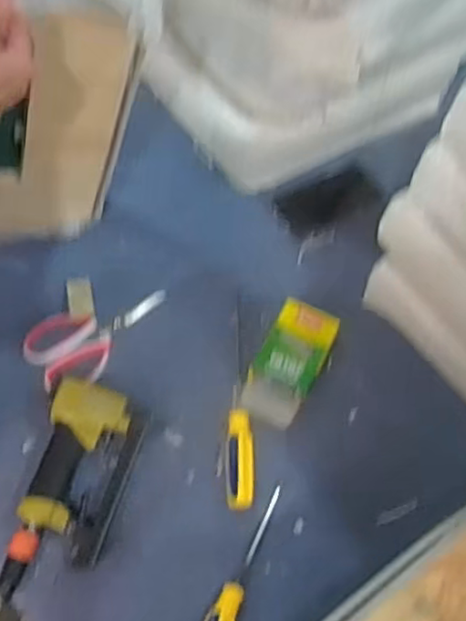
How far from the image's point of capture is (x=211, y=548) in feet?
2.39

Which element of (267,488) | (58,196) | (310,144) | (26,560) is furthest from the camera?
(310,144)

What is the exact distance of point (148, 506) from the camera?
74.7 cm

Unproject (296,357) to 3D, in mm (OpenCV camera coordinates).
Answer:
(82, 64, 827)

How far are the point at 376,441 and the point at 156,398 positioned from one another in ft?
0.94

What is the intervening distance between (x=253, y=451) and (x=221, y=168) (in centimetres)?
46.4

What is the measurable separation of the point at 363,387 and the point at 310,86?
429 millimetres

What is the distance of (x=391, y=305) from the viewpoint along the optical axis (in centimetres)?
88.4

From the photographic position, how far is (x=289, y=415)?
820mm

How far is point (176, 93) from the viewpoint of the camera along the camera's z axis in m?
1.05

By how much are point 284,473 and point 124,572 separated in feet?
0.73

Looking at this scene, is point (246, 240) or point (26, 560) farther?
point (246, 240)

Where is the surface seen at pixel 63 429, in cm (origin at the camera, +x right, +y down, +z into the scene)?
(-20.6, 14.6, 76.9)

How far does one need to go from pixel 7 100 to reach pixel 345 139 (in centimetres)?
59.9

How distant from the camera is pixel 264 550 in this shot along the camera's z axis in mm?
731

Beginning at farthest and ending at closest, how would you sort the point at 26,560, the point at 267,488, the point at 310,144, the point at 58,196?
the point at 310,144 > the point at 58,196 > the point at 267,488 > the point at 26,560

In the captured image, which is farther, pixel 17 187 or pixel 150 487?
pixel 17 187

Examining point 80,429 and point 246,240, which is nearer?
point 80,429

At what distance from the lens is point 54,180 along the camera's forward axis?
0.86m

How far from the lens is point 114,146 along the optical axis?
86.3 cm

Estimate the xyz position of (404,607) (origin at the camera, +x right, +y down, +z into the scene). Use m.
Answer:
(0.173, 0.302, 0.626)

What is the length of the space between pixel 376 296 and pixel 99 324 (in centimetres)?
38.1

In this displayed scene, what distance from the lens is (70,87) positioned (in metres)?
0.73
